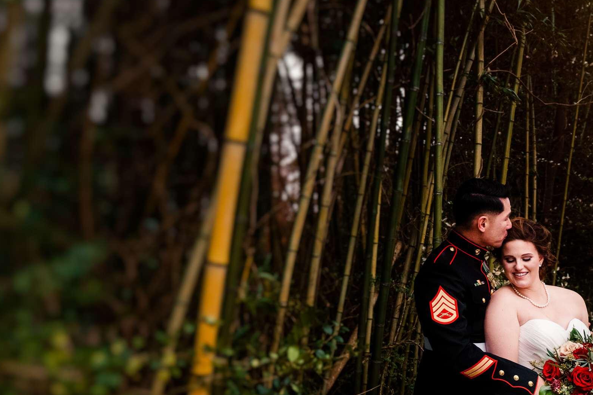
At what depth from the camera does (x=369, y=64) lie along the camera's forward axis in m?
1.67

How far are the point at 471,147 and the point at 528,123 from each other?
0.37 m

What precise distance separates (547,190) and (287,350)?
3.58 m

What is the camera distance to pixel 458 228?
6.03 feet

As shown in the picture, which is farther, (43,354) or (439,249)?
(439,249)

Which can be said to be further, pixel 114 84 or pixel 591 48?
pixel 591 48

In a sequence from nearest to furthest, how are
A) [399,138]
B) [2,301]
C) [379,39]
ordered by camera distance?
[2,301] → [379,39] → [399,138]

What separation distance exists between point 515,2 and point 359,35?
121 centimetres

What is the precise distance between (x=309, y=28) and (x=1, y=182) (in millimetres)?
918

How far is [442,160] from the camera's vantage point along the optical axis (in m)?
2.26

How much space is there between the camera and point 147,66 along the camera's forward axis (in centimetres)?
87

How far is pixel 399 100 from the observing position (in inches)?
90.5

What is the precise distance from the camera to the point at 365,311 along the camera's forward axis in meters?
1.78

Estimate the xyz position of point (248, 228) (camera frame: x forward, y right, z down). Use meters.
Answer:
(1.15, -0.12, 0.08)

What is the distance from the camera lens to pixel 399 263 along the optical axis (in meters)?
2.68

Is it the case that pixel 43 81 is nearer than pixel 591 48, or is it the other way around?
pixel 43 81

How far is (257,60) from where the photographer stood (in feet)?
3.16

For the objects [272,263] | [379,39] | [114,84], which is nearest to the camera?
[114,84]

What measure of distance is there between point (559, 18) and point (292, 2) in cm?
267

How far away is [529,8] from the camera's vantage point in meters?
2.47

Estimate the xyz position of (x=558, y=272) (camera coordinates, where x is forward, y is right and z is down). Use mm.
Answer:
(4113, 2301, 660)

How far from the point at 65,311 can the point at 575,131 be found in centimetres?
401

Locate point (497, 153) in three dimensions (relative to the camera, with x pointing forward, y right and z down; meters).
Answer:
(3.16, 1.35, -0.29)
